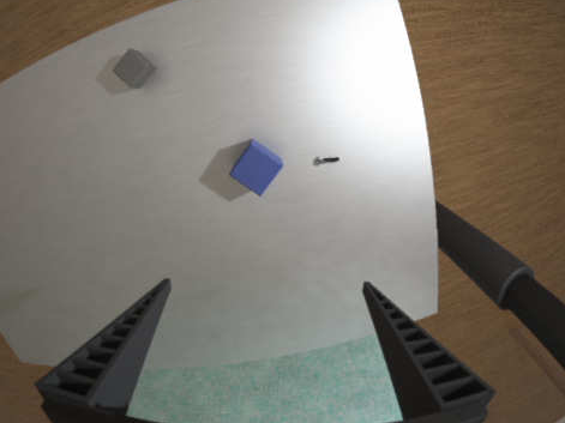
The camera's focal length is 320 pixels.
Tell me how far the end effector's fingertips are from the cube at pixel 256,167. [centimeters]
The gap from the gripper tips to the cube at pixel 256,167 is around 21.3 cm.
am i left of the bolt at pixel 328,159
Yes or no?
Yes
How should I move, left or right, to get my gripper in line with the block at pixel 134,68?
Horizontally, the block at pixel 134,68 is offset from the gripper to the left.
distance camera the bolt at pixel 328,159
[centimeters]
The image puts the bolt at pixel 328,159 at a depth of 37.2 cm.
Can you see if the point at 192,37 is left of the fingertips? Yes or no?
Yes
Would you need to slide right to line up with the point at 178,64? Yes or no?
No
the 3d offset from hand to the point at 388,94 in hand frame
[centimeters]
For the tool tip to get to the point at 388,94, move it 14.3 cm right, 8.5 cm up and 25.6 cm forward.
